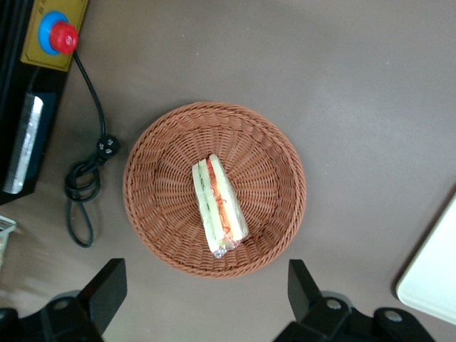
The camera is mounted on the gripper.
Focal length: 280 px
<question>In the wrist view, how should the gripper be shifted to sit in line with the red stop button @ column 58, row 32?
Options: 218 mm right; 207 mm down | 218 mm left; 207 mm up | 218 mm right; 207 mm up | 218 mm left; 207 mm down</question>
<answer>218 mm left; 207 mm up</answer>
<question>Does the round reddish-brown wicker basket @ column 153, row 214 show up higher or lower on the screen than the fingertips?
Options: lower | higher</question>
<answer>higher</answer>
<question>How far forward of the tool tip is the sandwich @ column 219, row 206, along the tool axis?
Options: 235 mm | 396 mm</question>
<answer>235 mm</answer>
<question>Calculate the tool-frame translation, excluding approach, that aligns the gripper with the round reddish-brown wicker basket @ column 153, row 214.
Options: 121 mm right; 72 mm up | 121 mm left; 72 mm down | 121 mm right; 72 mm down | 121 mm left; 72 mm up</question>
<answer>121 mm left; 72 mm down</answer>
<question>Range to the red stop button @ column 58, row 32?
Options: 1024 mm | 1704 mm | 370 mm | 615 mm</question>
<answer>370 mm</answer>
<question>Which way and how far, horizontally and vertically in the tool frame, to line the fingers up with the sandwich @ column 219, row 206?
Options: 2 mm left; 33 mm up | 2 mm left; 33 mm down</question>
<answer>2 mm left; 33 mm down</answer>
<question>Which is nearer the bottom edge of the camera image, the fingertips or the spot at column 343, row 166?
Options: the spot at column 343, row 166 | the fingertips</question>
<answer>the fingertips</answer>
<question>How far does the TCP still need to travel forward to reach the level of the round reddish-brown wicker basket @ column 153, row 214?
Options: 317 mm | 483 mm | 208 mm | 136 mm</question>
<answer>317 mm</answer>
